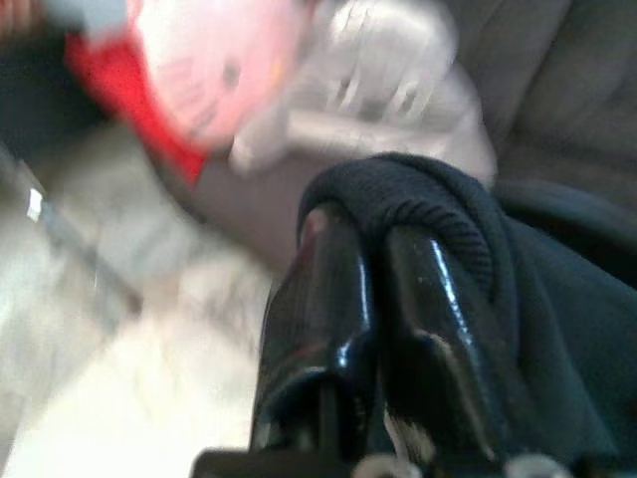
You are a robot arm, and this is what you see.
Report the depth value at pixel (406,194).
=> Approximately 7.2 centimeters.
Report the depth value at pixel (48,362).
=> Approximately 106.7 centimeters.
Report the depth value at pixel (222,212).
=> Approximately 85.4 centimeters.
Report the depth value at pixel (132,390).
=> Approximately 96.9 centimeters.
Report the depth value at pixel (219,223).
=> Approximately 86.3 centimeters.
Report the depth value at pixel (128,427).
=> Approximately 90.4 centimeters.
